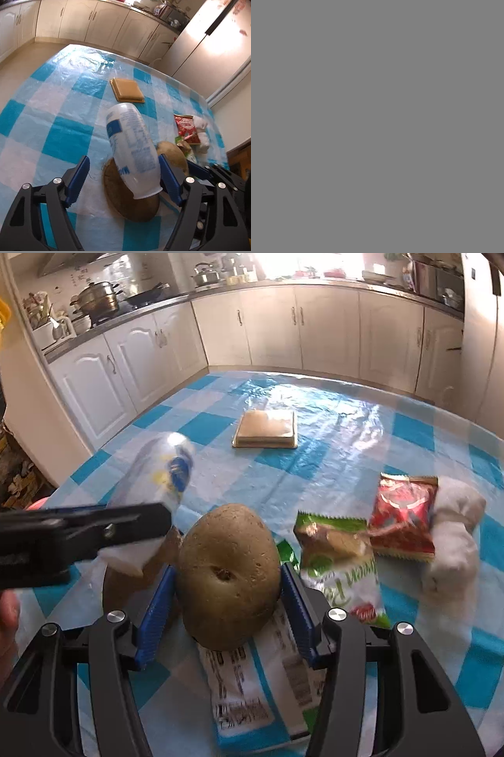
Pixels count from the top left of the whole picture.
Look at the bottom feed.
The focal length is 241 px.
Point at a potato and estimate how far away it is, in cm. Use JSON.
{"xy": [228, 547], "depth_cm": 10.8}
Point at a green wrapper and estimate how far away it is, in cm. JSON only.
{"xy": [337, 558], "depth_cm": 11.4}
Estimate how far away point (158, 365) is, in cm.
139.9
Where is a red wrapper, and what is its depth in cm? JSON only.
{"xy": [403, 515], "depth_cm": 12.5}
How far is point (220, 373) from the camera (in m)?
0.364
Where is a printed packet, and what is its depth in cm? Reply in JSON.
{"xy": [255, 691], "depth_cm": 9.0}
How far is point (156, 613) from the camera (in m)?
0.085
